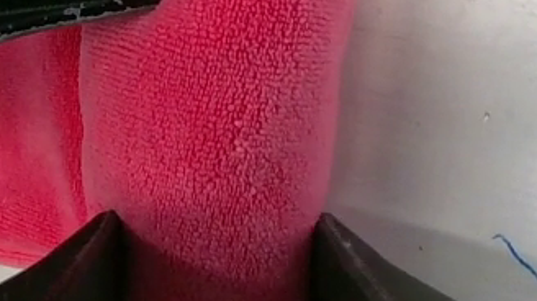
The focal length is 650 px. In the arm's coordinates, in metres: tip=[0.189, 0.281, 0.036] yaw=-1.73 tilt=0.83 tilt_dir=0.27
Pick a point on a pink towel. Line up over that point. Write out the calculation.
Pink towel: at (182, 116)
Spot straight below the gripper: (216, 228)
Error right in the image ≈ 0.002 m
Error up in the image ≈ 0.028 m
Image right, in the arm's axes = (cos(yaw), sin(yaw)) = (cos(-1.73), sin(-1.73)) = (-0.159, -0.987)
Image up, in the arm's axes = (-sin(yaw), cos(yaw)) = (0.987, -0.159)
Move = error right * image right + error up * image up = 0.002 * (-0.159, -0.987) + 0.028 * (0.987, -0.159) = (0.027, -0.006) m
New position = tip + move = (0.189, 0.281) + (0.027, -0.006) = (0.216, 0.275) m
Distance to move = sqrt(0.027^2 + (-0.006)^2) = 0.028 m
Lined up before moving (within 0.02 m)? 0.028 >= 0.02, so no
